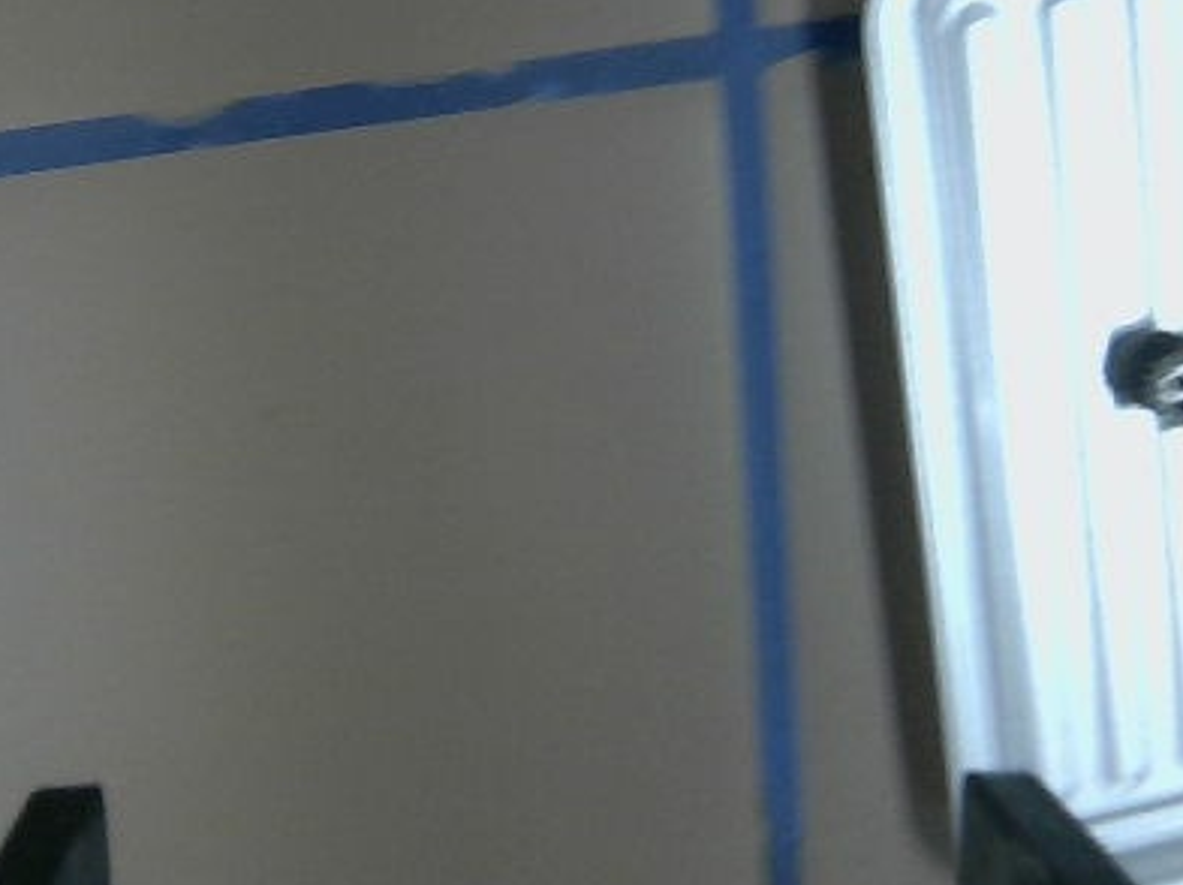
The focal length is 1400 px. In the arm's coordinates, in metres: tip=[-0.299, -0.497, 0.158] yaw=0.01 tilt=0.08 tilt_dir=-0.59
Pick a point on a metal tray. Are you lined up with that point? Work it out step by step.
Metal tray: at (1121, 43)
Where the gripper would land: (427, 443)
Error right in the picture ~ 0.158 m
Error up in the picture ~ 0.088 m
Picture right, in the arm's axes = (cos(yaw), sin(yaw)) = (cos(0.01), sin(0.01)) = (1.000, 0.010)
Picture up, in the arm's axes = (-sin(yaw), cos(yaw)) = (-0.010, 1.000)
Move = error right * picture right + error up * picture up = 0.158 * (1.000, 0.010) + 0.088 * (-0.010, 1.000) = (0.157, 0.090) m
Target = tip + move = (-0.299, -0.497) + (0.157, 0.090) = (-0.142, -0.407) m
Length of the move = sqrt(0.157**2 + 0.090**2) = 0.181 m
Lined up (within 0.02 m)? 0.181 >= 0.02, so no
